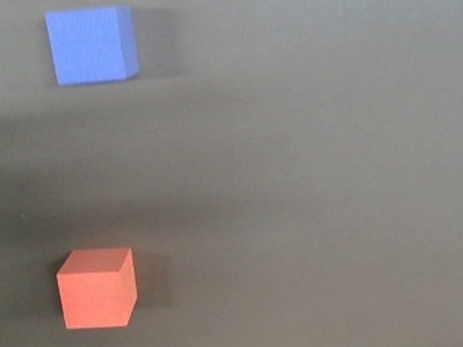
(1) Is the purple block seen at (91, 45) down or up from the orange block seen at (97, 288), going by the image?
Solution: Up
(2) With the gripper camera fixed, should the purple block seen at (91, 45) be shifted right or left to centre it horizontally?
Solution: Right
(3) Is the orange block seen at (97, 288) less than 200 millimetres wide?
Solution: Yes
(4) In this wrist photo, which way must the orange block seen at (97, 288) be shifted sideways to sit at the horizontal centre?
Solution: Right
